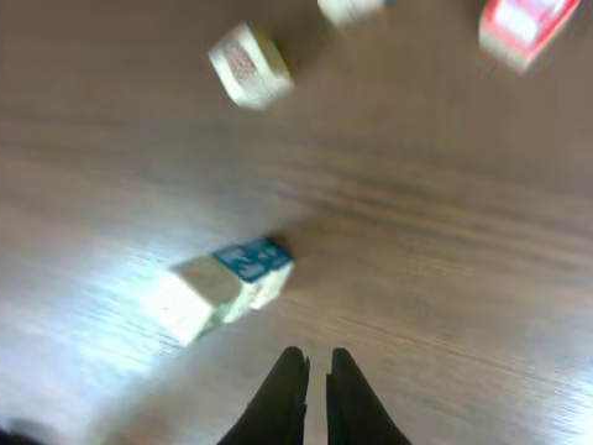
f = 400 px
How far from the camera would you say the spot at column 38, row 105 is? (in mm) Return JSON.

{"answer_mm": 349}

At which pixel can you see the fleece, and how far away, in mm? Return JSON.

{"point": null, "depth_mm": null}

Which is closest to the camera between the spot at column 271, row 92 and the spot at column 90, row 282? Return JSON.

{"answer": "spot at column 271, row 92"}

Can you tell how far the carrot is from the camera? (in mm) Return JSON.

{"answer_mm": null}

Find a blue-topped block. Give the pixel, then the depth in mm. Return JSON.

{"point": [256, 260], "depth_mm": 245}

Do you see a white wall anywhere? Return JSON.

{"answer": false}

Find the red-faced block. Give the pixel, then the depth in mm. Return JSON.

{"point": [526, 26], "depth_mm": 171}

